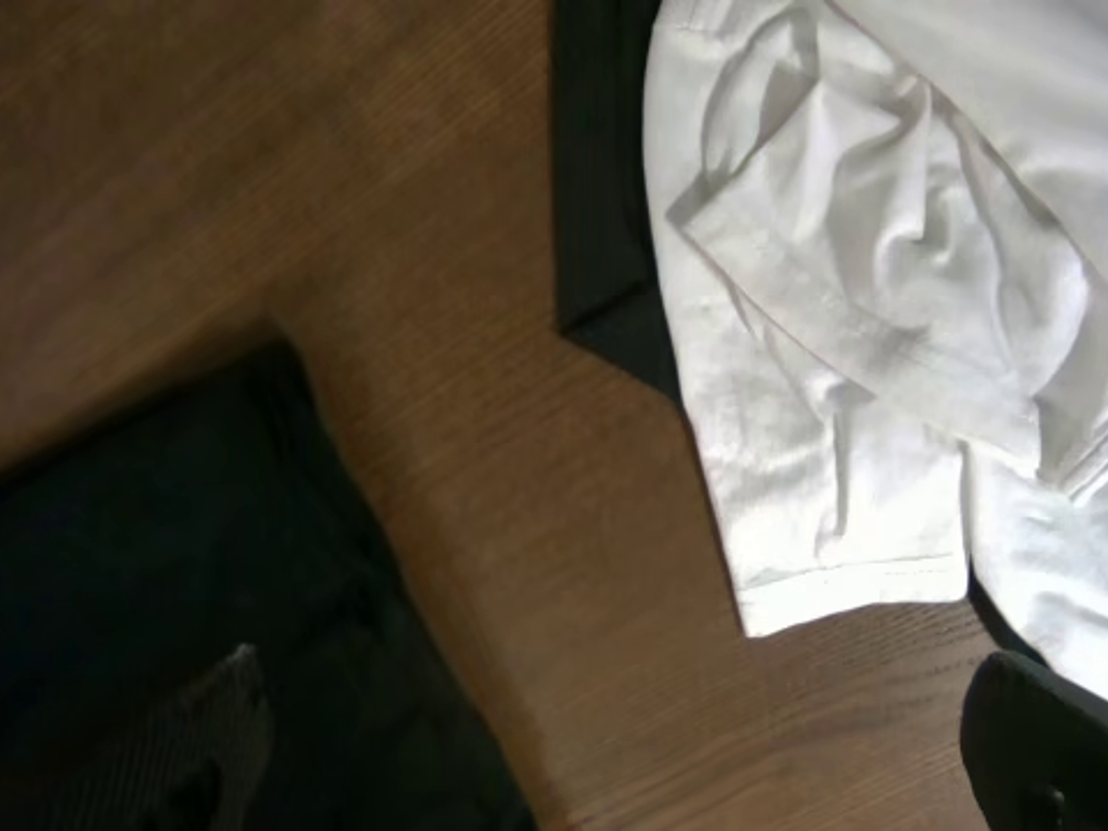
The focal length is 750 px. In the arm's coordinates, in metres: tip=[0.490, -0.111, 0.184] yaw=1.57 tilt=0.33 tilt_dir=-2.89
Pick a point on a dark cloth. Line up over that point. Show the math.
Dark cloth: at (176, 543)
Where the gripper would land: (659, 450)
Gap right in the picture ≈ -0.197 m
Gap up in the picture ≈ -0.043 m
Picture right, in the arm's axes = (cos(yaw), sin(yaw)) = (cos(1.57), sin(1.57)) = (0.001, 1.000)
Picture up, in the arm's axes = (-sin(yaw), cos(yaw)) = (-1.000, 0.001)
Move = gap right * picture right + gap up * picture up = -0.197 * (0.001, 1.000) + (-0.043) * (-1.000, 0.001) = (0.043, -0.197) m
New position = tip + move = (0.490, -0.111) + (0.043, -0.197) = (0.533, -0.308) m
Distance to move = sqrt(0.043^2 + (-0.197)^2) = 0.202 m
Lined up before the move (within 0.02 m)? 0.202 >= 0.02, so no
